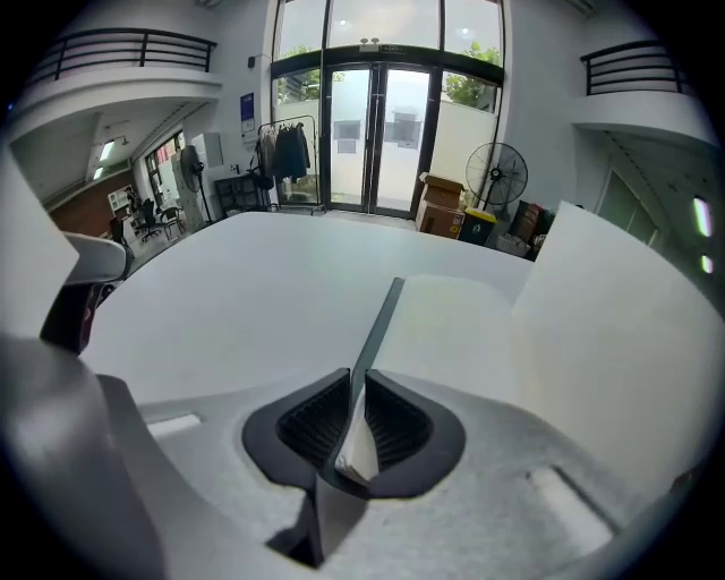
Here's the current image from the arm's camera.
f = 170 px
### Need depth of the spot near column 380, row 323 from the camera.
17.3 centimetres

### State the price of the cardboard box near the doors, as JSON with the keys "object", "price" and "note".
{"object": "cardboard box", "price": null, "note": "The price can't be told from the photo."}

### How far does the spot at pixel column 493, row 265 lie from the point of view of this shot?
28.1 centimetres

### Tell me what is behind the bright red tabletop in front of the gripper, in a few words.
The tabletop is white, not red; glass doors are behind it.

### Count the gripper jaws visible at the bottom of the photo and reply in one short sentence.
There are two gripper jaws.

